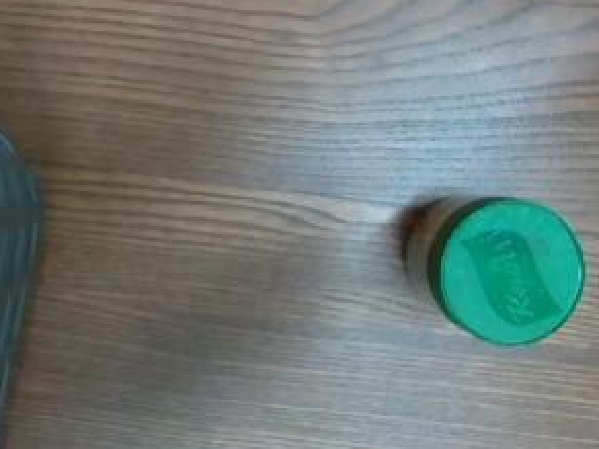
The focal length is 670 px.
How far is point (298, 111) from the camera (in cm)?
36.8
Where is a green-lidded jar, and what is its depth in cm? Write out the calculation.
Pixel: (495, 257)
Edges: (495, 197), (495, 343)
Size in pixels = 343 - 197 = 146 px
Actual size ~ 6.4 cm
Distance = focal length * actual size / size in pixels = 670 * 6.4 / 146 = 29.4 cm
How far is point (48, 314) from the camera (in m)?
0.37
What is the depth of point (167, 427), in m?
0.37
